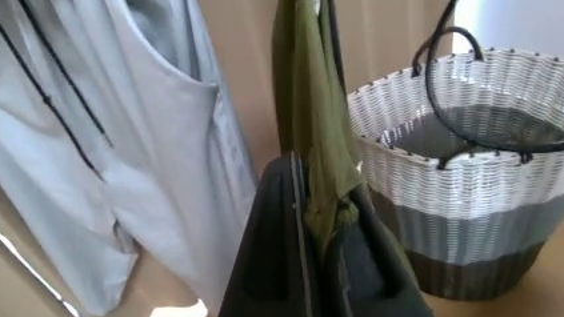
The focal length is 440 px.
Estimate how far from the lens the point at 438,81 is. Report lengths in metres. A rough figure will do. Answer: 0.94
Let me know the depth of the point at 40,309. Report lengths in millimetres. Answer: 795
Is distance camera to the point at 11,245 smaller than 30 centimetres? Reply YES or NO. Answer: NO
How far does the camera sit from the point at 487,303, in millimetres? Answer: 951
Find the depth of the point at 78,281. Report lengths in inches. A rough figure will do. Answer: 31
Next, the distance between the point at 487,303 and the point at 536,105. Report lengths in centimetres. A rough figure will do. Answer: 44
